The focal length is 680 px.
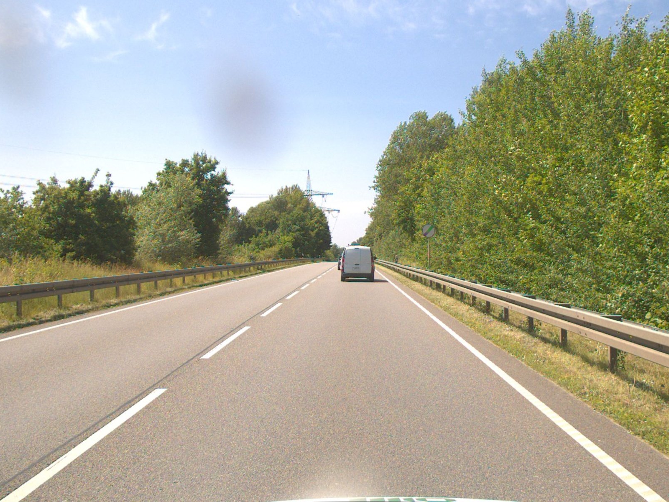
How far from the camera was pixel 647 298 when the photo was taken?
38.0 feet

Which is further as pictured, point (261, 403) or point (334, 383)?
point (334, 383)

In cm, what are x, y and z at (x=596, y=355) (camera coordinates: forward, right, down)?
(921, 363, 139)

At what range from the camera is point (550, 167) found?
18.8 metres

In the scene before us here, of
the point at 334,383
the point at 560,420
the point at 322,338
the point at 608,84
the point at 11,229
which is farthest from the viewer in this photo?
the point at 11,229

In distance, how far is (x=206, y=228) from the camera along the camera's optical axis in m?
53.6

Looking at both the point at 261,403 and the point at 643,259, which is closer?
the point at 261,403

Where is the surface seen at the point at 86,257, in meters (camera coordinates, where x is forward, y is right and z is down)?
(35.16, -12.67, 0.33)

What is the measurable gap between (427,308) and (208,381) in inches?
435

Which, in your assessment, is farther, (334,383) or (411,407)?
(334,383)

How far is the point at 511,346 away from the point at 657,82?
259 inches

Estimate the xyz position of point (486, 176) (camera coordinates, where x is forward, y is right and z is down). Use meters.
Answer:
(23.74, 5.39, -2.52)

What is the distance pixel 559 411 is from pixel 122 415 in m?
4.09

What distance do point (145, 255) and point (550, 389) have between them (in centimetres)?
3387

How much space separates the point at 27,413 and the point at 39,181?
30.4 metres

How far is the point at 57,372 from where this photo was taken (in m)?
8.56

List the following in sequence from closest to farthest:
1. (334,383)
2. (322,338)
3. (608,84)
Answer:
(334,383) → (322,338) → (608,84)

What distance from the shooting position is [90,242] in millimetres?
31842

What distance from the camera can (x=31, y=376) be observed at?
27.0 ft

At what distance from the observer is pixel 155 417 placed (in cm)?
602

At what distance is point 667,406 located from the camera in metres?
6.45

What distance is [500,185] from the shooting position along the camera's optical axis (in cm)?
2337

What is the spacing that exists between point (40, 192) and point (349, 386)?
30525mm
